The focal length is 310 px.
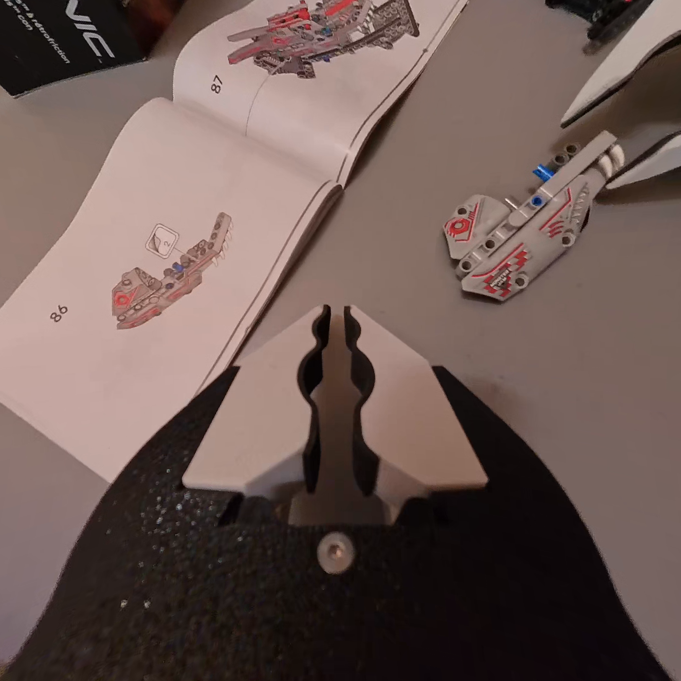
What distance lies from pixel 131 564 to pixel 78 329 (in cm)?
16.2

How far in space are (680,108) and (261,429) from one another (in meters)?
0.298

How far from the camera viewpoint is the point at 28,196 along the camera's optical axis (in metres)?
0.186

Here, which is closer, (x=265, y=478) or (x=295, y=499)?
(x=265, y=478)

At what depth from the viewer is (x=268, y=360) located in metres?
0.099

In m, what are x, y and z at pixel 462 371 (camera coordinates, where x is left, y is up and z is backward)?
(-0.062, -0.016, -0.158)

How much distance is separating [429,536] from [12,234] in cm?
26.3

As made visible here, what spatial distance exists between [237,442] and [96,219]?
0.599ft

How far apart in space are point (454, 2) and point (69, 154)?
272 mm

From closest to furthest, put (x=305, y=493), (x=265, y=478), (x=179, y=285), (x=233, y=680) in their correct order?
(x=233, y=680)
(x=265, y=478)
(x=305, y=493)
(x=179, y=285)

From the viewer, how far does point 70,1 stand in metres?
0.172

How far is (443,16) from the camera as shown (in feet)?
0.682

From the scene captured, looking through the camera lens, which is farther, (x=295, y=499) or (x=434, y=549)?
(x=295, y=499)

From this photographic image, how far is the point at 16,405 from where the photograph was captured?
0.158 meters

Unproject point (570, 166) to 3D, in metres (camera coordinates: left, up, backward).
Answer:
(-0.115, 0.087, -0.156)

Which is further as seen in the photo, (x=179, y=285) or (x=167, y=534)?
(x=179, y=285)

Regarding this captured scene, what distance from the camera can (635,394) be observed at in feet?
0.503

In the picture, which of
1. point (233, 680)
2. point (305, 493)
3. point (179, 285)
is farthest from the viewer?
point (179, 285)

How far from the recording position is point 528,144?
186 mm

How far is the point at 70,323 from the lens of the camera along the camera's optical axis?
16.6 cm

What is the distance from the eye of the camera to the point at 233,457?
69 mm

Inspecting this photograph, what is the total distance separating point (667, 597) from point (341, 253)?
8.57 inches

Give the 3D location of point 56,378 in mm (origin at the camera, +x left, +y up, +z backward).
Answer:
(149, -20, -160)
